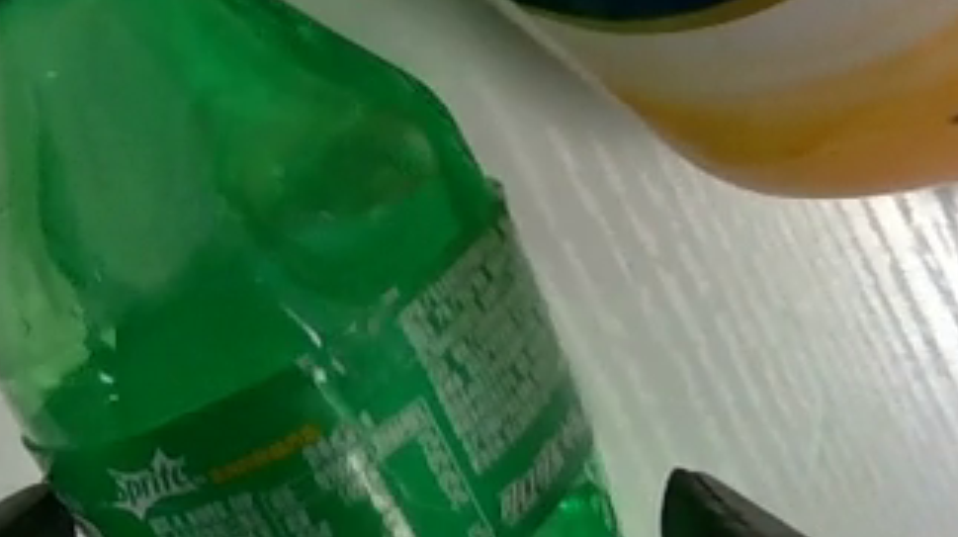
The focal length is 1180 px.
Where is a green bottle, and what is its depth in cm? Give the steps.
Pixel: (274, 357)
Endpoints: (71, 503), (508, 229)
Size in the image = √((508 - 71)² + (503 - 229)²) = 516 px
Real size ≈ 5.3 cm
Distance = focal length × real size / size in the image = 1180 × 5.3 / 516 = 12.1 cm
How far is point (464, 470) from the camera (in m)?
0.12
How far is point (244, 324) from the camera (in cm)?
11.3
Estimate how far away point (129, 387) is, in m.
0.12
